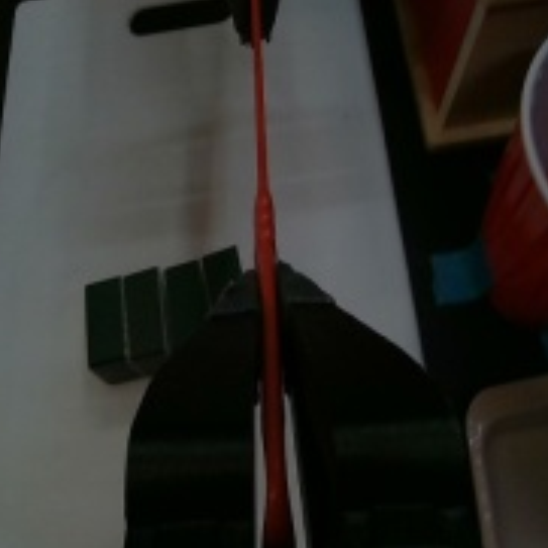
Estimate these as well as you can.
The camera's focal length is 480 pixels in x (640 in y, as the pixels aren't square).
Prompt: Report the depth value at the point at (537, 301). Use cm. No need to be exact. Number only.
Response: 26

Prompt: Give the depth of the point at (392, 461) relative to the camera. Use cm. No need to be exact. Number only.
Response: 7

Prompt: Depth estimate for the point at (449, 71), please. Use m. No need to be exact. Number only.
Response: 0.29

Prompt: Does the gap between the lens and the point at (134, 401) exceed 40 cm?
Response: No.

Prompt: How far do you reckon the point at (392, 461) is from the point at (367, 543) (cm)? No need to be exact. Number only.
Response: 1

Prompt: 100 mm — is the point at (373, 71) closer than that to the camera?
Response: No.

